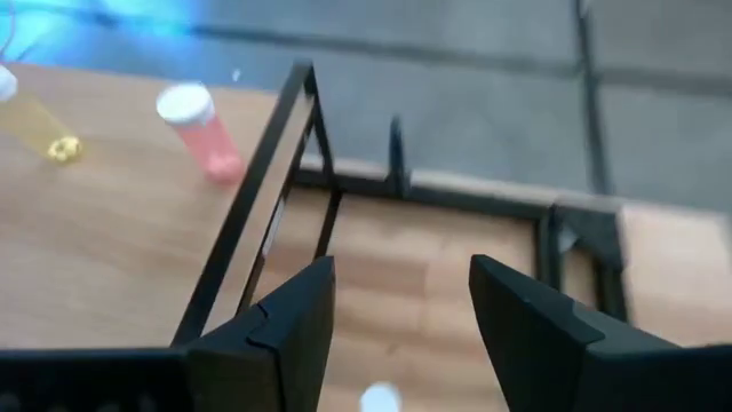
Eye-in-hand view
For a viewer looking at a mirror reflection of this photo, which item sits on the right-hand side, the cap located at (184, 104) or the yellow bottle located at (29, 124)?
the yellow bottle

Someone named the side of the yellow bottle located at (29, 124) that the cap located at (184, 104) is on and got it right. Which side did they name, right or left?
right

